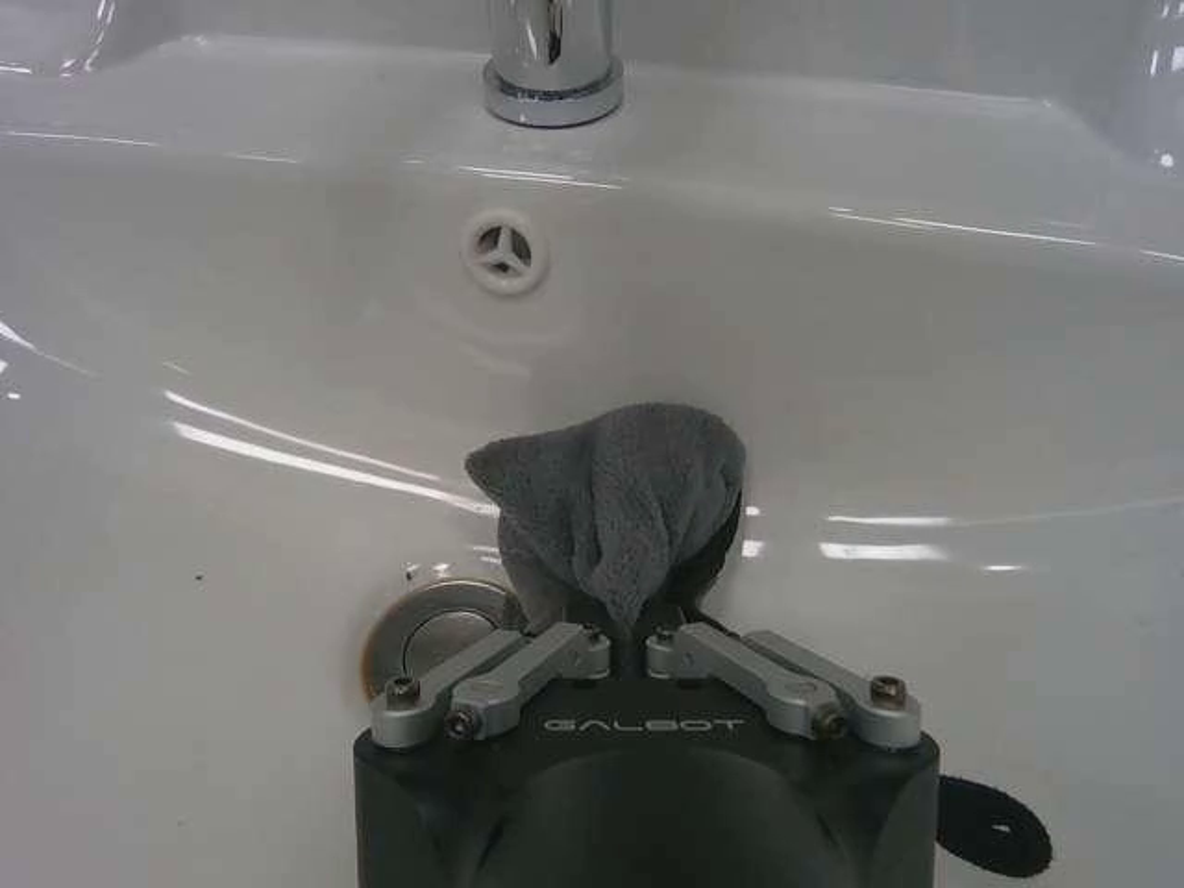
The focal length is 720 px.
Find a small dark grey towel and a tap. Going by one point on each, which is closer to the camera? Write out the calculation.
Small dark grey towel: pixel (615, 498), depth ≈ 18.8 cm
Tap: pixel (552, 73), depth ≈ 23.3 cm
Comparison: 18.8 < 23.3
Closer: small dark grey towel
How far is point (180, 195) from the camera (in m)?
0.245
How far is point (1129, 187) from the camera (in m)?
0.215
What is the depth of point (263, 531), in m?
0.267
